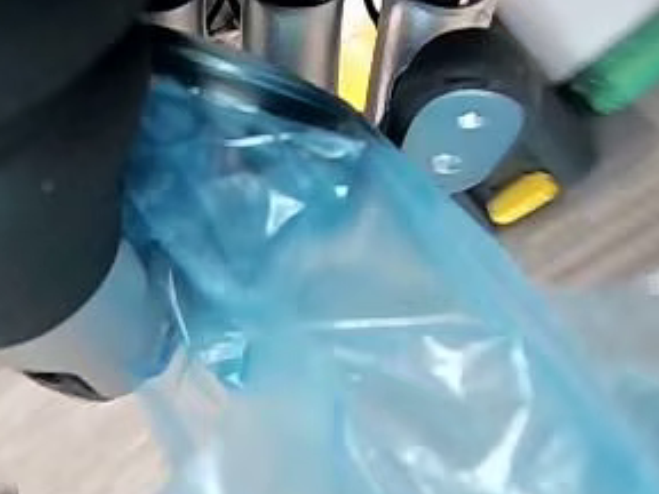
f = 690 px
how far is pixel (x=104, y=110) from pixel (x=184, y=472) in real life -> About 8.7 cm.
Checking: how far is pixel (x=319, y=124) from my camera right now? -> I'd say 12.1 cm.
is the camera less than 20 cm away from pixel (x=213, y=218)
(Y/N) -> Y
